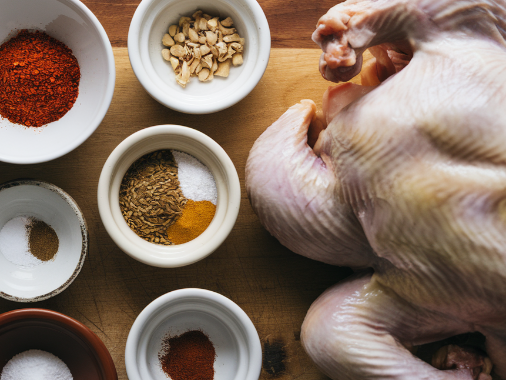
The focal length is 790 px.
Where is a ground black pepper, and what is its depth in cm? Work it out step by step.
Position in the image: (42, 240)
Opposite edges: (35, 219), (49, 260)
Size in the image = √((49 - 35)² + (260 - 219)²) = 43 px
True size ≈ 2.8 cm
Depth = focal length × true size / size in the image = 790 × 2.8 / 43 = 51.4 cm
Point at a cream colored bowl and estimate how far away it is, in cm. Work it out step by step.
Position in the image: (188, 147)
Opposite edges: (97, 200), (240, 189)
Size in the image = √((240 - 97)² + (200 - 189)²) = 143 px
True size ≈ 8.9 cm
Depth = focal length × true size / size in the image = 790 × 8.9 / 143 = 49.2 cm
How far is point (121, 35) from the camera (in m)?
0.52
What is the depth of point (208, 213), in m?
0.50
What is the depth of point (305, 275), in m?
0.52
